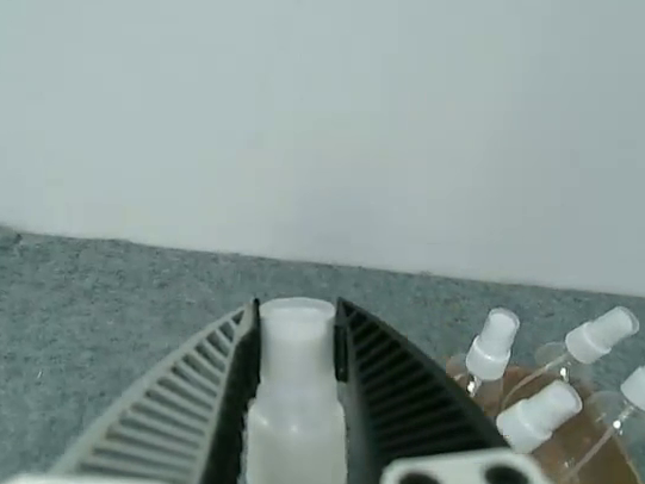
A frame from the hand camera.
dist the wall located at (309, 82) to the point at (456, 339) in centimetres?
Estimated: 25.1 cm.
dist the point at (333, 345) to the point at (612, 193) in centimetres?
Estimated: 47.9 cm.
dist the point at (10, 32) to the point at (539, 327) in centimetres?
Estimated: 50.7 cm.
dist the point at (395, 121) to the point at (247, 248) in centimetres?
Estimated: 18.9 cm.
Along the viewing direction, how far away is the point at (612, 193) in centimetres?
51.5 cm or so.
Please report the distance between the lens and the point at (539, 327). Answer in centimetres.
Somewhere near 49.9 cm.
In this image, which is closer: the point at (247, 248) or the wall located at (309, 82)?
The wall located at (309, 82) is the nearer one.
